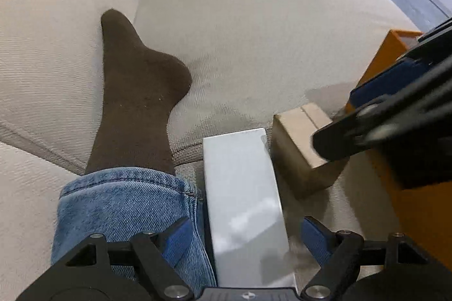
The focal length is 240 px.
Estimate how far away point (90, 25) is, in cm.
24.1
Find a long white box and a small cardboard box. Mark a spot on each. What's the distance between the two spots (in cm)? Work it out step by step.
Long white box: at (249, 236), depth: about 17.4 cm
Small cardboard box: at (308, 173), depth: about 17.2 cm
Difference across the image: about 6.4 cm
Depth difference = 17.4 - 17.2 = 0.2 cm
Total distance = sqrt(difference across the image^2 + depth difference^2) = sqrt(6.4^2 + 0.2^2) = 6.4 cm
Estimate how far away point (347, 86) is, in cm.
26.8
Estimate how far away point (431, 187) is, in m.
0.157
